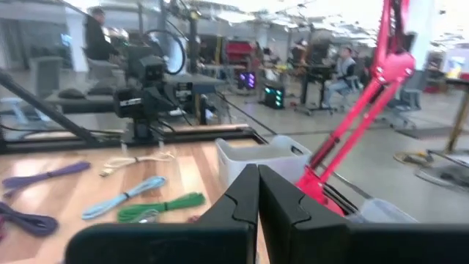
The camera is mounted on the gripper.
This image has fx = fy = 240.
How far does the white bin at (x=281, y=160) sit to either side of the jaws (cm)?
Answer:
8 cm right.
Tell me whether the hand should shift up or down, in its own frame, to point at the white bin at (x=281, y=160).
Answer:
Down.
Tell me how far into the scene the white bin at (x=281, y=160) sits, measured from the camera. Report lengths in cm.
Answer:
49 cm.
